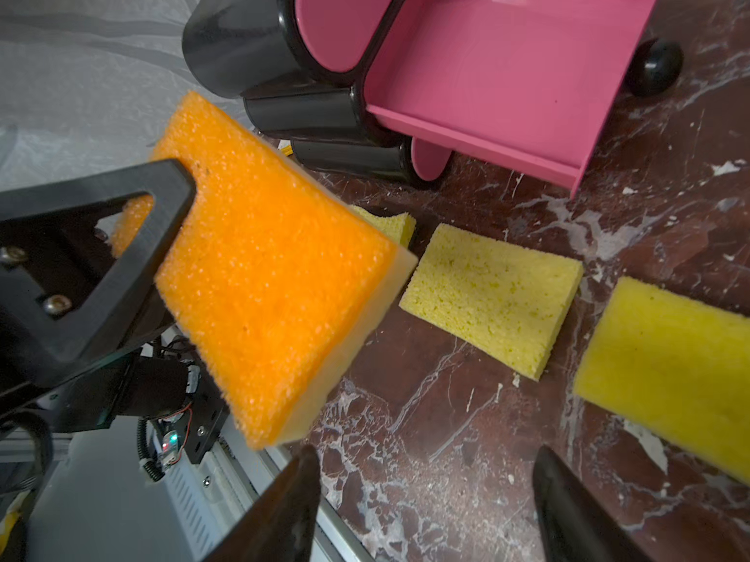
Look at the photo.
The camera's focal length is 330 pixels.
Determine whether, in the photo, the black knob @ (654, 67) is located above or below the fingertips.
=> Above.
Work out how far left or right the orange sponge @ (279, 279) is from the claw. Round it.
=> 5 centimeters to the left.
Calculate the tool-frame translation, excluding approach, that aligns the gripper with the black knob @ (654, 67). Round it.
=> 14 centimeters to the right, then 10 centimeters up.
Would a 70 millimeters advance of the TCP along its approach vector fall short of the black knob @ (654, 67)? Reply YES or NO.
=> YES.
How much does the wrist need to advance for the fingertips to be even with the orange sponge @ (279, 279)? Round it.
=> 3 centimeters.
